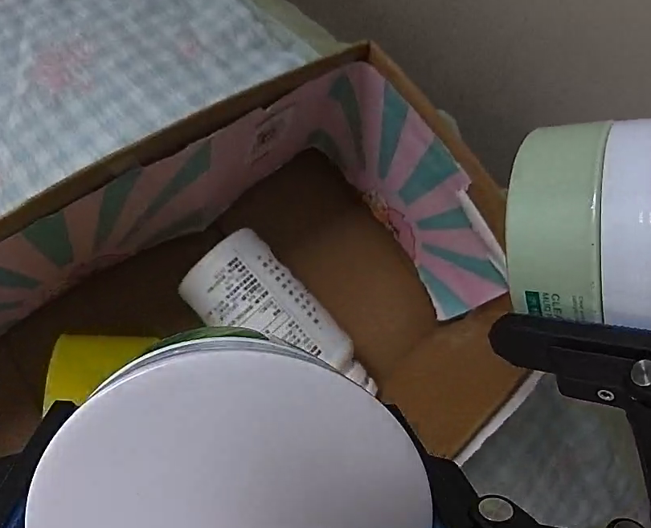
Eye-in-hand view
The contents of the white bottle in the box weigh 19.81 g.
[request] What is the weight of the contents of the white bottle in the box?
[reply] 19.81 g
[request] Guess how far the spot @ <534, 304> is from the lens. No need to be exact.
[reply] ~13 cm
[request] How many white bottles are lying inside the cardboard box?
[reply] There is one white bottle in the box.
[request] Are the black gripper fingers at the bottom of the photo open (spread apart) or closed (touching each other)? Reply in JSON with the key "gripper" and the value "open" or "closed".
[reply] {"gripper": "open"}
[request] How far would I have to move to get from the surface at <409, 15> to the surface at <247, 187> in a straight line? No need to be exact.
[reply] ~31 cm
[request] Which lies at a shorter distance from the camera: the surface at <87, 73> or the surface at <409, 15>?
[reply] The surface at <87, 73>
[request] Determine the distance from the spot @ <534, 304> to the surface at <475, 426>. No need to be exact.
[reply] ~8 cm
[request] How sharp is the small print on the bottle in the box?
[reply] Blurry and hard to read
